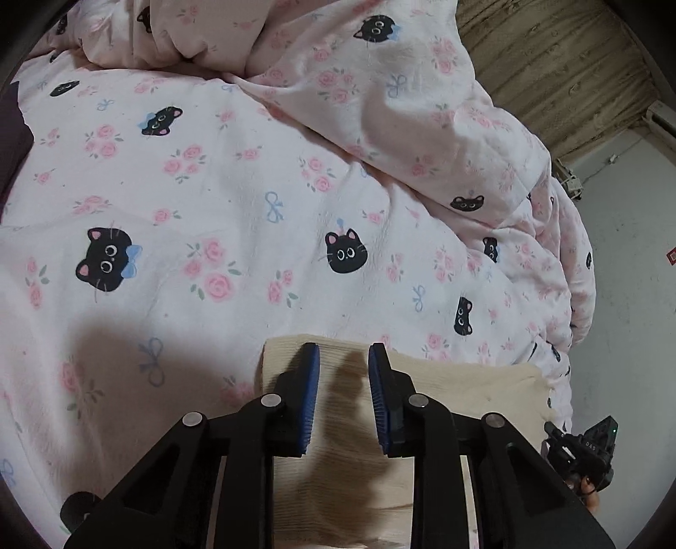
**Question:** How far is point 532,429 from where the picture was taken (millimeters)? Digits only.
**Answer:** 240

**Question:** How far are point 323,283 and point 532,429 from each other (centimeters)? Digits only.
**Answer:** 35.0

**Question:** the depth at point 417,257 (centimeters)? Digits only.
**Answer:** 18.5

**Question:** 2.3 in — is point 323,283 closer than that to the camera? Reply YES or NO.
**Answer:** NO

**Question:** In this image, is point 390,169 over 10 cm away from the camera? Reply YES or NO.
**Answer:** YES

